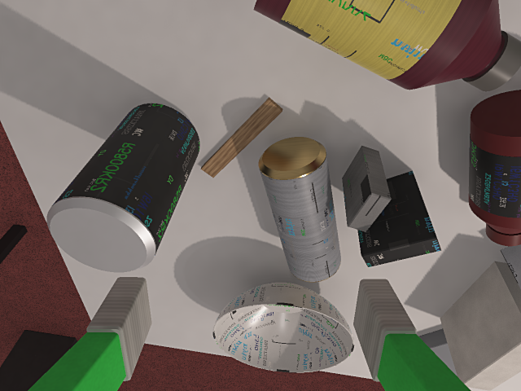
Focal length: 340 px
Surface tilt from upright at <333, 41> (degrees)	42
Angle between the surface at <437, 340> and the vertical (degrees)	0
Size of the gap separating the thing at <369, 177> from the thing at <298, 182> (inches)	0.4
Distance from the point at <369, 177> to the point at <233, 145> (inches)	4.5
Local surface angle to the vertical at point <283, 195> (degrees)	72
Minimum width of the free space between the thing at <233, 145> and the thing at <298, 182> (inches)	0.5
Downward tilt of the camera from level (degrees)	48
